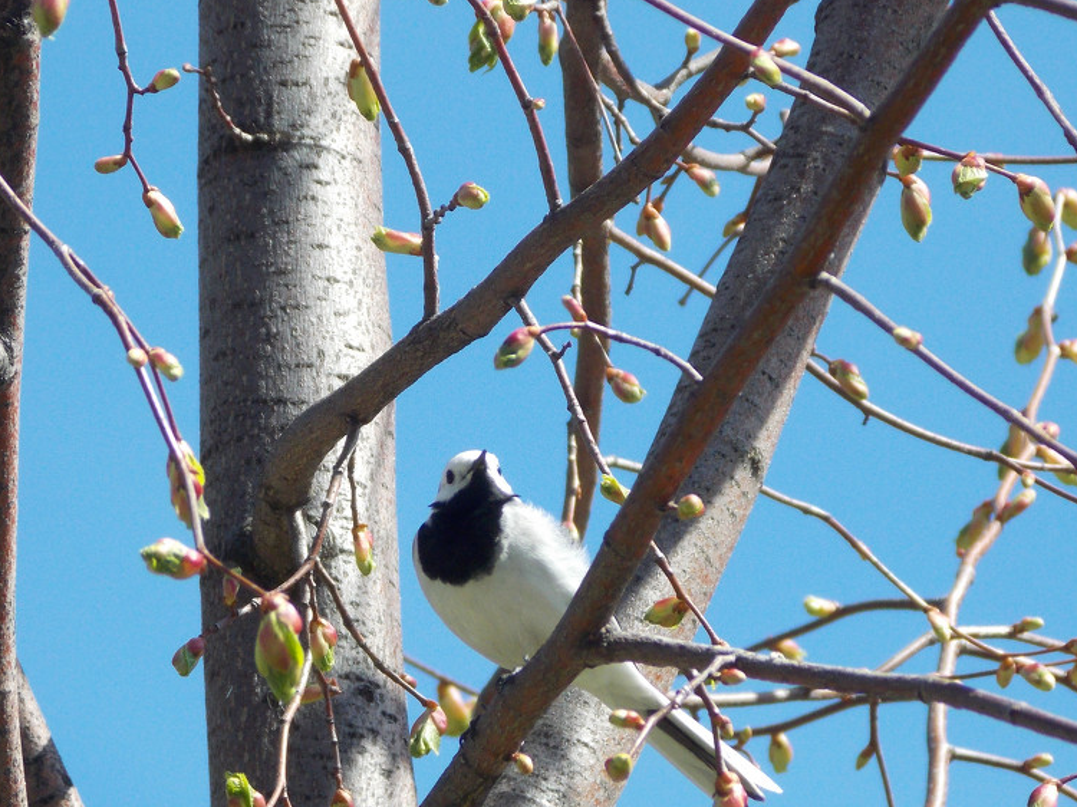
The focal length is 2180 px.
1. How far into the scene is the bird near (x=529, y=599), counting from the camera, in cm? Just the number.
76.8
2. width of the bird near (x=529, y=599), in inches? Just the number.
2.0
